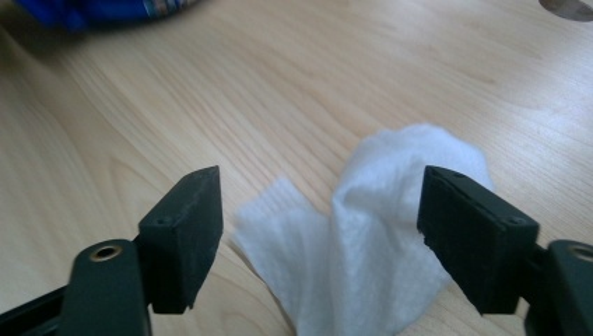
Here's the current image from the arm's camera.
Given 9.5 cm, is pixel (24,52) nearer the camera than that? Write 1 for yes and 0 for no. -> 0
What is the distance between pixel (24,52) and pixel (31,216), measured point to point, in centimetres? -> ~13.4 cm
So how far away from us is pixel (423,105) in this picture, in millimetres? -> The depth is 195 mm.
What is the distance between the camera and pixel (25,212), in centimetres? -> I'd say 13.9 cm.
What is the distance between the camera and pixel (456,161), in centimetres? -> Its depth is about 16.0 cm.
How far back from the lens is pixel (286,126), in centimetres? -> Maybe 17.8 cm.
